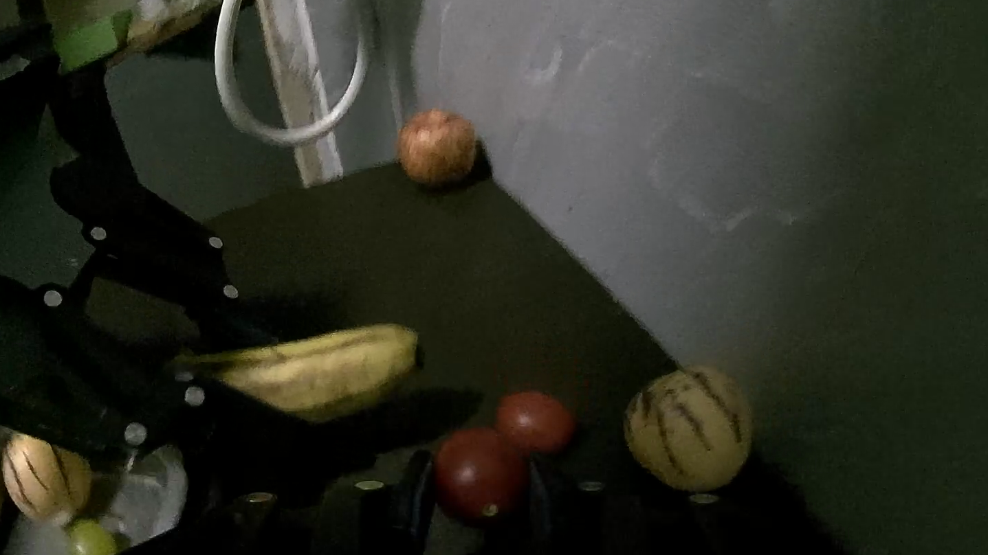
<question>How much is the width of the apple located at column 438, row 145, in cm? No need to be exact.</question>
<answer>roughly 6 cm</answer>
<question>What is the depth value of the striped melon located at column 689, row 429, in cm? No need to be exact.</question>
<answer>Estimated at 17 cm.</answer>
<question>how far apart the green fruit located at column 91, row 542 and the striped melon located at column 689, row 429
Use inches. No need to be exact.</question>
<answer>Approximately 10 in.</answer>
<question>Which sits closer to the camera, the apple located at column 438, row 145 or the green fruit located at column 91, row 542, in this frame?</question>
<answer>The green fruit is nearer.</answer>
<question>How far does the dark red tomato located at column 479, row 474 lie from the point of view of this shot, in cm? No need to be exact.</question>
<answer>Its depth is about 13 cm.</answer>
